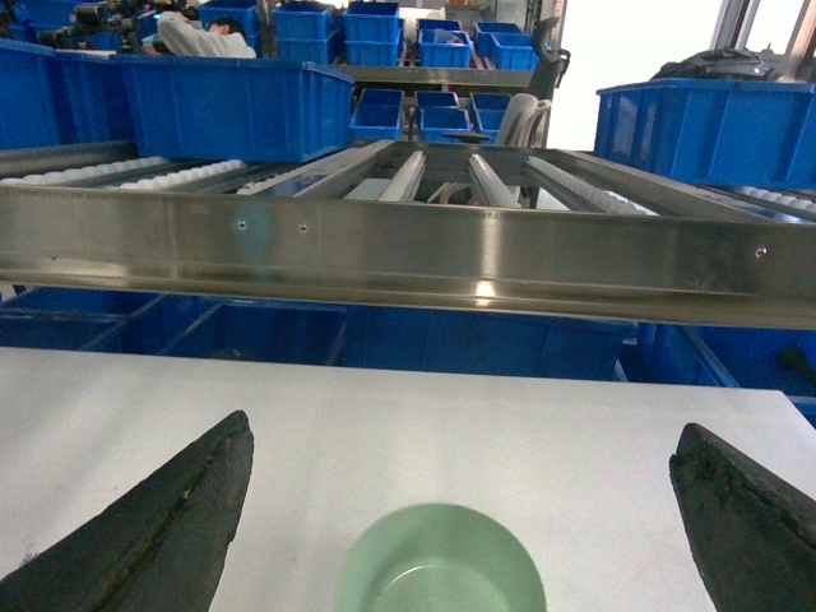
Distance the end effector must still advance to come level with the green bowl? 14.5 centimetres.
